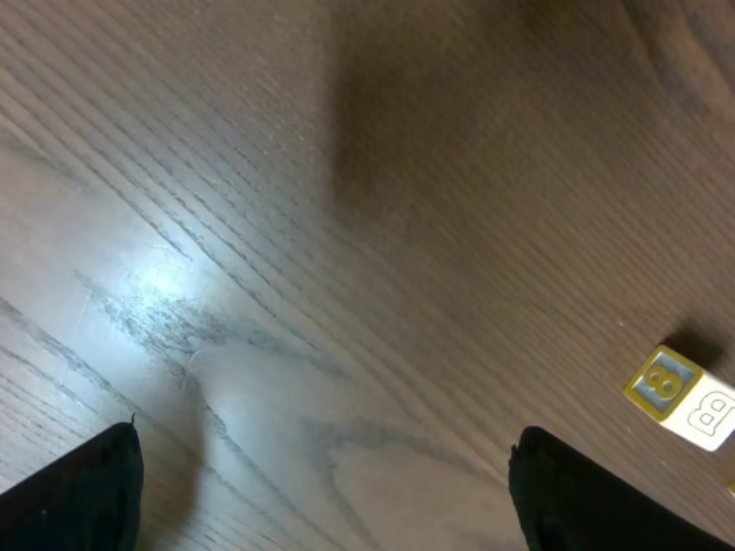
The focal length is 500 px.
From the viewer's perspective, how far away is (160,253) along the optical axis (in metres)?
0.207

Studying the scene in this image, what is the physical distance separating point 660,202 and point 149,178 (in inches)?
8.66

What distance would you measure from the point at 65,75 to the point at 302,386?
0.164 m

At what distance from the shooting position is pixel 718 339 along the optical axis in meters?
0.249

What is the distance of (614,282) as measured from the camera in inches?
9.26

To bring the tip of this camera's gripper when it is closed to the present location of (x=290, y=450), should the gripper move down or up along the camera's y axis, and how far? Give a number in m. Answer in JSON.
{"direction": "down", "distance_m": 0.052}

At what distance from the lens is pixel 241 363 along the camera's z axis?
0.739 ft

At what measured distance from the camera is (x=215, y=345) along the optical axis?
221mm

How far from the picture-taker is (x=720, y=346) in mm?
251

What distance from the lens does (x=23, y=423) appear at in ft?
0.729

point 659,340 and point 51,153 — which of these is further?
point 659,340

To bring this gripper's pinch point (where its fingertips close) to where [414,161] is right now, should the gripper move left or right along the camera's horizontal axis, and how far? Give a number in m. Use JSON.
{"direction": "right", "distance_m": 0.028}

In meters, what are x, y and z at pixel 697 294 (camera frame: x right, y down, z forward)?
(0.153, 0.009, 0.242)

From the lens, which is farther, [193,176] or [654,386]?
[654,386]

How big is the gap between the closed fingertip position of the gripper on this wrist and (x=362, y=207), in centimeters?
13.3

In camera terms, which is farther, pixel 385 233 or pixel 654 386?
pixel 654 386

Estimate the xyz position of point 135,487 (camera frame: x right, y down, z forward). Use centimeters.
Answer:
(-4.4, 4.0, 9.0)

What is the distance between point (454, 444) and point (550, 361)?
0.203 feet

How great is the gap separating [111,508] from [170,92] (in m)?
0.160

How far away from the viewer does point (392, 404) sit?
0.788 ft

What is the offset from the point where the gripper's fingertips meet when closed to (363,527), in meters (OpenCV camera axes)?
(0.006, 0.098, 0.165)

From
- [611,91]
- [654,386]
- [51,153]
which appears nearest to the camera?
[51,153]

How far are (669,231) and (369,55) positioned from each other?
0.154 metres

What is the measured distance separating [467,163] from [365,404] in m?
0.120

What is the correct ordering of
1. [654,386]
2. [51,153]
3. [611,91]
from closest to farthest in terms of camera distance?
[51,153]
[611,91]
[654,386]

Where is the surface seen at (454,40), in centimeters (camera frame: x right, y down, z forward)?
(3.4, -9.3, 19.8)

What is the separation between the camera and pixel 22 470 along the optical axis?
22.9 cm
